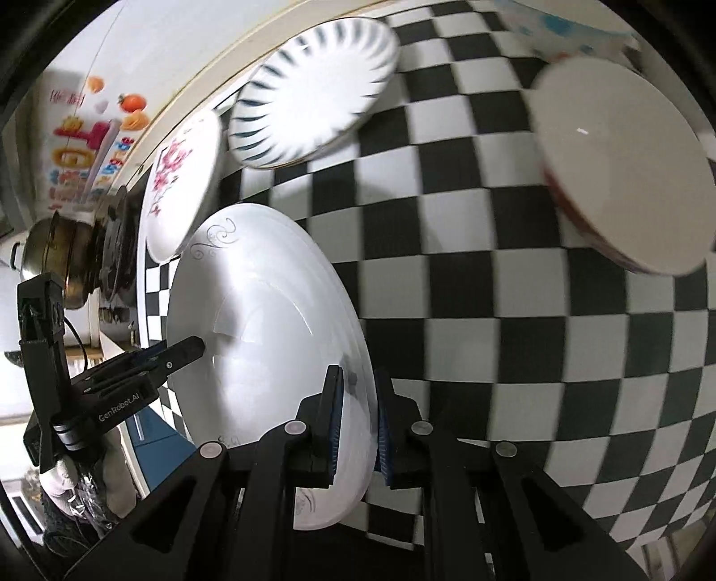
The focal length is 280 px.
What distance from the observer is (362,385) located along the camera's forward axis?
10.2cm

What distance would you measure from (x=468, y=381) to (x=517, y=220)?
3.87 inches

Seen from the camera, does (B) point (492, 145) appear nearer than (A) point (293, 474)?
No

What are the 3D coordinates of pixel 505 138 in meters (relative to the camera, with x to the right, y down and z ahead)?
(0.093, -0.102, 0.130)

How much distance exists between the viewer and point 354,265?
7.22 inches

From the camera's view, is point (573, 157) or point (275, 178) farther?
point (275, 178)

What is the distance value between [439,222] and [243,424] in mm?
200

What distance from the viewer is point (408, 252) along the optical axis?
0.542 feet

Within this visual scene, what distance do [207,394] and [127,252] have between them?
0.38 m

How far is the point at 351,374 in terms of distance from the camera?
11.2 centimetres

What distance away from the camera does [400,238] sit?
167 millimetres

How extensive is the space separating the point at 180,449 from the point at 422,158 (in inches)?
53.61

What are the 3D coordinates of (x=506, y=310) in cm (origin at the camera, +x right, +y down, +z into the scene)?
(8.4, 0.4, 13.8)

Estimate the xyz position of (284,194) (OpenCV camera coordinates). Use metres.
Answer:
(-0.059, -0.091, 0.212)

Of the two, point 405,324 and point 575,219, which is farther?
point 405,324

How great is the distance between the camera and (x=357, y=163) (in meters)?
0.18

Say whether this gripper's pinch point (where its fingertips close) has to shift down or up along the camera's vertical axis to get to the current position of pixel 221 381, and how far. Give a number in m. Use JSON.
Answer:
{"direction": "down", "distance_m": 0.027}

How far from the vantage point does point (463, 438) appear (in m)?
0.15

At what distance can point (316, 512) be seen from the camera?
120 mm

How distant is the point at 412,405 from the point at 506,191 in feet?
0.42

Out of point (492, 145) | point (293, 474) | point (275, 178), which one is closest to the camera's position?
point (293, 474)

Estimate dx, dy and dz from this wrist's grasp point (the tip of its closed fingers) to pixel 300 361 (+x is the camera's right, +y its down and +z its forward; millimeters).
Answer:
(-34, -3, 28)

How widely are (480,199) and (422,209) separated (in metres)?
0.04

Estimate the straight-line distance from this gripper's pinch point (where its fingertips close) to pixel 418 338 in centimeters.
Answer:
5.3

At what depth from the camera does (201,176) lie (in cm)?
28.4

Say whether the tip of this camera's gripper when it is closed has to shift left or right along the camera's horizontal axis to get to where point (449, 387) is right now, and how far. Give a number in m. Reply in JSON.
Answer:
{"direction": "right", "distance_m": 0.055}

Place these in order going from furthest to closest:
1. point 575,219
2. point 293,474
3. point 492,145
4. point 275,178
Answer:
1. point 275,178
2. point 492,145
3. point 575,219
4. point 293,474
